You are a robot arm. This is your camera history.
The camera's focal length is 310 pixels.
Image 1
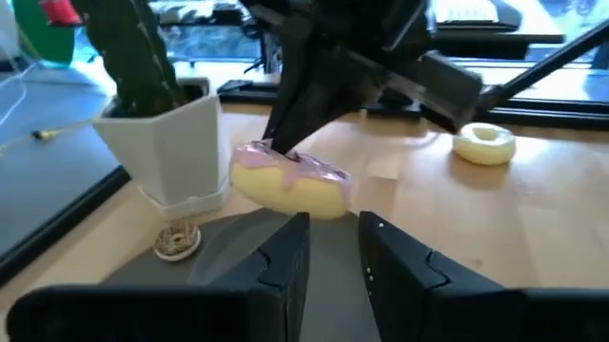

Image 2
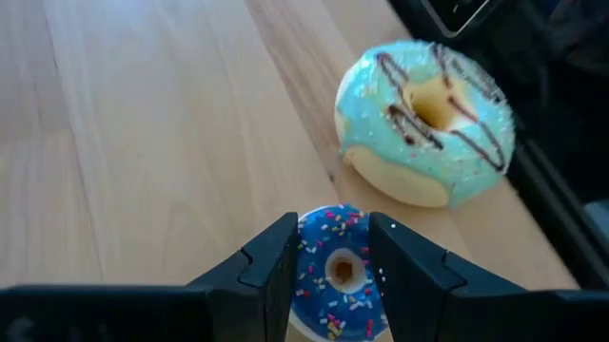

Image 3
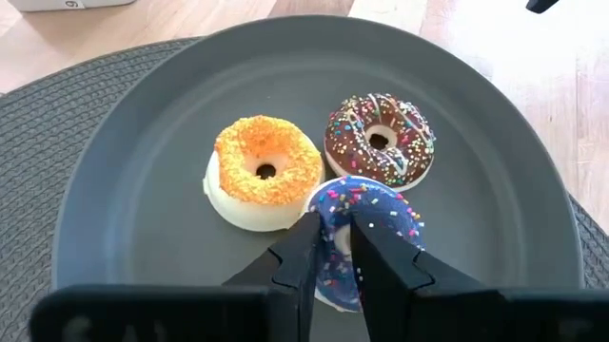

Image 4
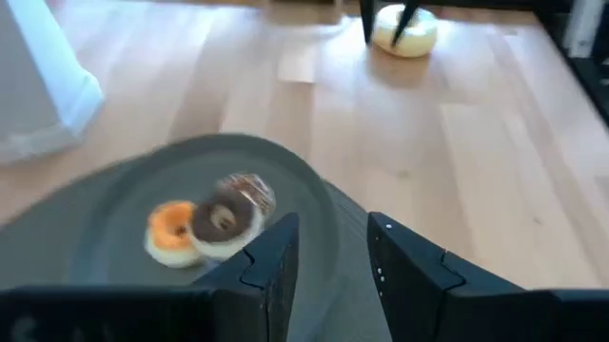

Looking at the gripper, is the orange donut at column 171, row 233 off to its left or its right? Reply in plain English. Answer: Left, I think.
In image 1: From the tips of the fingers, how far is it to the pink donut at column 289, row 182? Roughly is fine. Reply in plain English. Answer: 6 centimeters, roughly.
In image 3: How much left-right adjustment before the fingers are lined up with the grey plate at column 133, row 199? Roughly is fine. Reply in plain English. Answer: 9 centimeters left, approximately.
